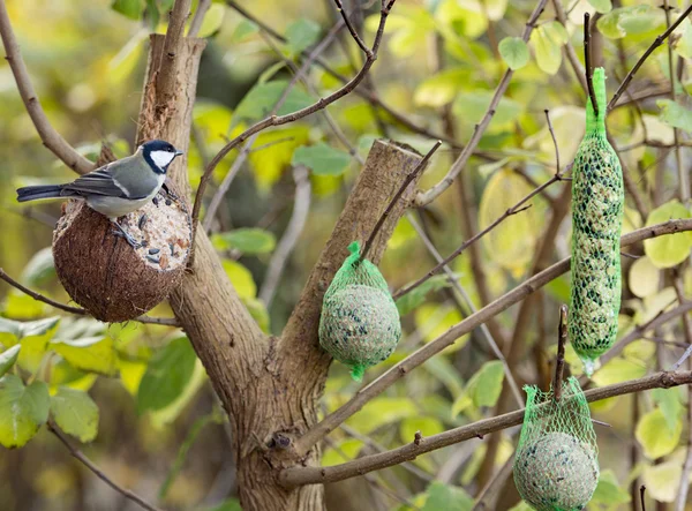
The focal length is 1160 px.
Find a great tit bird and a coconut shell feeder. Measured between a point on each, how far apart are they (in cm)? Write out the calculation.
Great tit bird: pixel (115, 183), depth: about 89.4 cm
Coconut shell feeder: pixel (119, 262), depth: about 89.3 cm
Gap across the image: about 6.0 cm
Depth gap = 89.4 - 89.3 = 0.1 cm
Distance = sqrt(gap across the image^2 + depth gap^2) = sqrt(6.0^2 + 0.1^2) = 6.0 cm
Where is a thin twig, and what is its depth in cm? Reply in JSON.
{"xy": [472, 309], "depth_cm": 113.5}
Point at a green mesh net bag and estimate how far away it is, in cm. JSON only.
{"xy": [596, 237], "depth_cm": 89.1}
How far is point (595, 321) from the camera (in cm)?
89.7
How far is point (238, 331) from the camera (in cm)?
99.6
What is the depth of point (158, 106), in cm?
98.0
